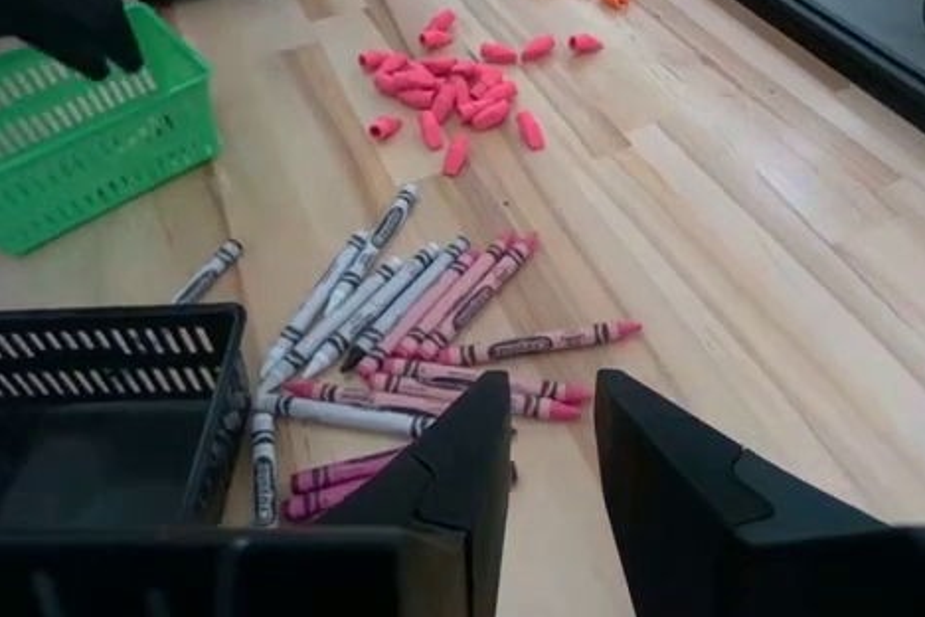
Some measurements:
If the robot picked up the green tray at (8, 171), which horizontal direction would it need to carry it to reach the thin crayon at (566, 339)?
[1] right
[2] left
[1]
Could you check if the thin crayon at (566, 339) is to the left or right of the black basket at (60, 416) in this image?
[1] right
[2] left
[1]
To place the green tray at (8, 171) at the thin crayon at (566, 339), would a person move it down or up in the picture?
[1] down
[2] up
[1]
